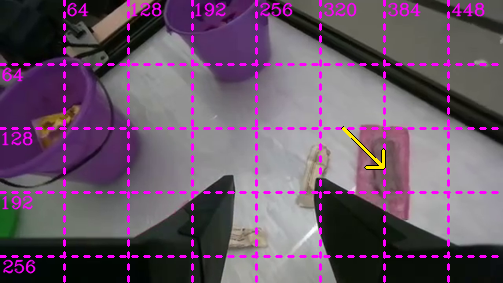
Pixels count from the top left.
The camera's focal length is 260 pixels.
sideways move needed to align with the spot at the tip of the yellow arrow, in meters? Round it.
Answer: right: 0.14 m
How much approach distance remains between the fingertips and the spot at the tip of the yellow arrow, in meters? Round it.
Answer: about 0.17 m
